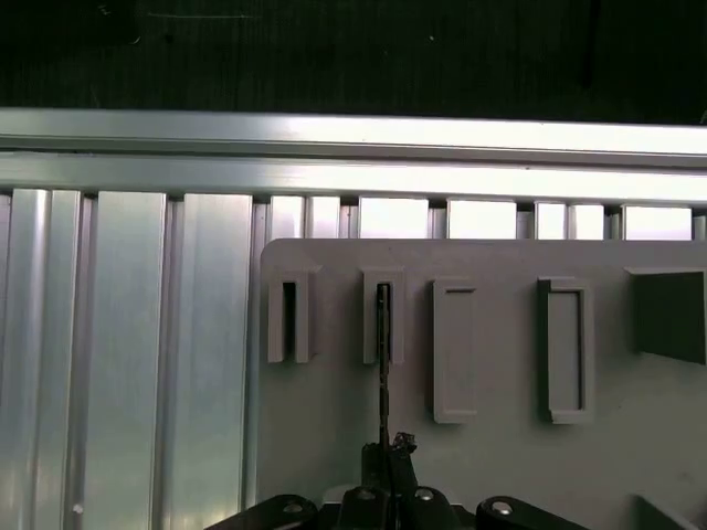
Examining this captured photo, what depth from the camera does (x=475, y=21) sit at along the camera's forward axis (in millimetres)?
1016

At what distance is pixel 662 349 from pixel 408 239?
0.358 feet

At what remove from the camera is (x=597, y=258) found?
0.19 meters

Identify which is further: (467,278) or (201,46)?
(201,46)

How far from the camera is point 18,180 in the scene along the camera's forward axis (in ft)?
0.65

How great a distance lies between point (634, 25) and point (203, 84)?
1.01m

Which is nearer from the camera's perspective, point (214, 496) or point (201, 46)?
point (214, 496)

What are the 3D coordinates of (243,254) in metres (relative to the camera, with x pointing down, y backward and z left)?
(-0.007, -0.196, 0.048)

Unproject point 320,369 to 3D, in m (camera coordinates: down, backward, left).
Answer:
(0.042, -0.189, 0.013)

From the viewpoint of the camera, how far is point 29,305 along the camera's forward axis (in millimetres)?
195

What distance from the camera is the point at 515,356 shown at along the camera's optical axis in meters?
0.19

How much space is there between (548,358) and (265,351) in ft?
0.39

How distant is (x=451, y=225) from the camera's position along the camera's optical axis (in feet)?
0.64

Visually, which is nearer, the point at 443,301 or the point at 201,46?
the point at 443,301

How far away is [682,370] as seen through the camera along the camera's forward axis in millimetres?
187

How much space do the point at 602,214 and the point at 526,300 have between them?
0.181 ft

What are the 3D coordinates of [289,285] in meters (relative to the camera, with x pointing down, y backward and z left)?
(0.006, -0.171, 0.024)

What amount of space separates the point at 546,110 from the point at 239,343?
1035 mm

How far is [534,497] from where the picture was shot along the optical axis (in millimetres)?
186

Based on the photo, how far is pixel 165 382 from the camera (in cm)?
19.5
